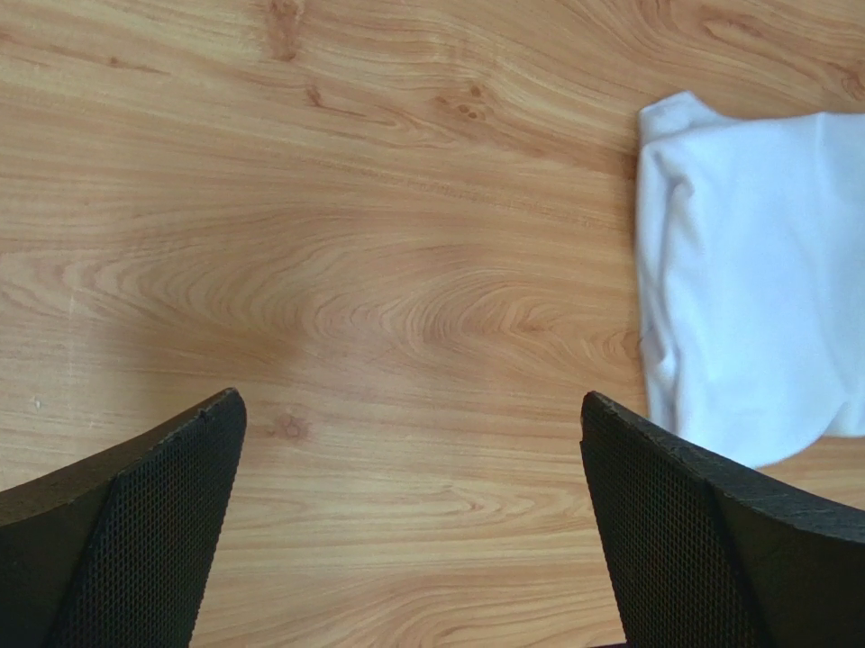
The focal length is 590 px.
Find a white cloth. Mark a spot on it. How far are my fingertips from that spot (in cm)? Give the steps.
Where the fingertips would meet: at (411, 404), depth ≈ 14.9 cm
White cloth: at (808, 219), depth ≈ 36.2 cm
Forward = object depth − fingertip depth = 36.2 − 14.9 = 21.3 cm
Right of the fingertips ≈ 24.8 cm
Down from the fingertips ≈ -8.8 cm
Distance = √(forward² + right² + down²) = √(21.3² + 24.8² + (-8.8)²) = 33.9 cm
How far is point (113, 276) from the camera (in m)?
0.22
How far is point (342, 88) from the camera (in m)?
0.25
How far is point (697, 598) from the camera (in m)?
0.09
